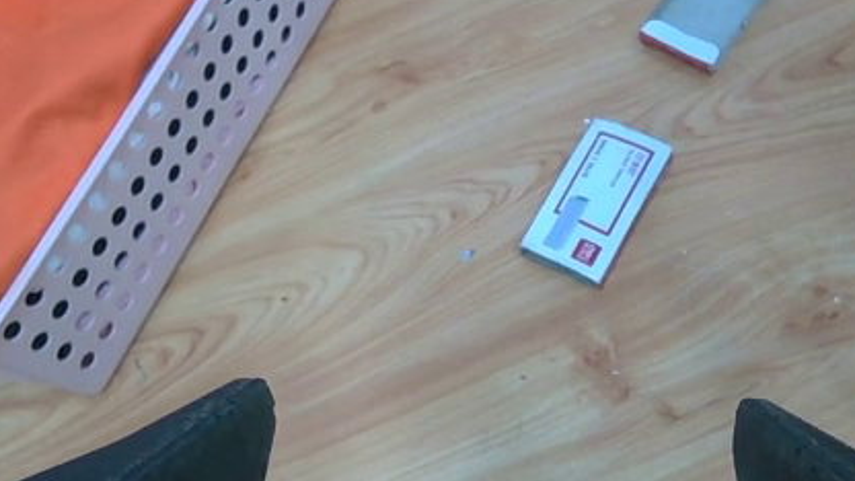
Please, the length of the small white box at (578, 233)? Answer in a sentence.
The maximum extent of the small white box at (578, 233) is roughly 6.9cm.
the depth at the pink plastic basket? Answer in a sentence.
Seen from the camera, the pink plastic basket lies at a depth of 33.1cm.
width of the small white box at (578, 233)? Answer in a sentence.
The real width of the small white box at (578, 233) is roughly 3.7cm.
Camera-to-small white box at (578, 233) range? Answer in a sentence.
By my estimate, the small white box at (578, 233) is 33.7cm from the camera.
